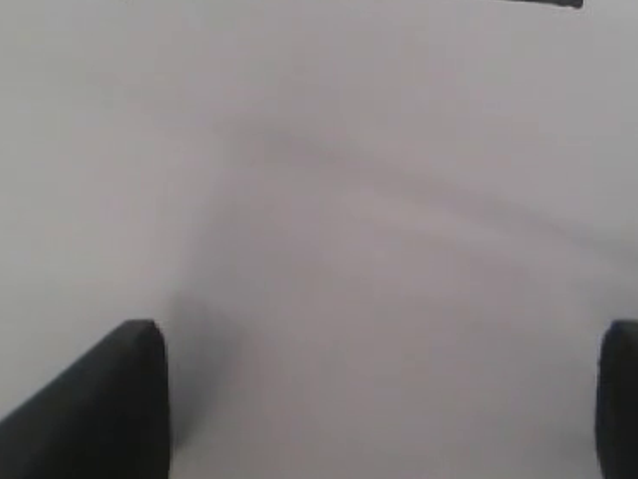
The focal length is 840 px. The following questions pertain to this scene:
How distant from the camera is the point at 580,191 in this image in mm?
144

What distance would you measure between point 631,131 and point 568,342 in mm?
40

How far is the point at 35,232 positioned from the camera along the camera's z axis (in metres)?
0.146

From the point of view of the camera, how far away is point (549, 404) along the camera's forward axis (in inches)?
5.32

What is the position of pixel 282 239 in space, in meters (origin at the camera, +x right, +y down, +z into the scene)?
(-0.006, 0.000, 0.144)

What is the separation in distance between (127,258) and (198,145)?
0.023 m

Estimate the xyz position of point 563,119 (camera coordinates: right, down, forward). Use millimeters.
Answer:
(44, -21, 148)

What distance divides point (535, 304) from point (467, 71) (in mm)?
44

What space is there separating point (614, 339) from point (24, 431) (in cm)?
7.2

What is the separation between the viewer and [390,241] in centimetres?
14.3

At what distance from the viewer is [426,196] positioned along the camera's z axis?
0.475 feet

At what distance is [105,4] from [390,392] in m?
0.087

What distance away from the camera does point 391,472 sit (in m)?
0.133

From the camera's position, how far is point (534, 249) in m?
0.142

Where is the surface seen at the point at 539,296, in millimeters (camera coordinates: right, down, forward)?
(37, 9, 140)

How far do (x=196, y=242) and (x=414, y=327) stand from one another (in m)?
0.039

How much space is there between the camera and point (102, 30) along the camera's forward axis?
15.6cm

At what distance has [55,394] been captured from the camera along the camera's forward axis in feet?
0.323
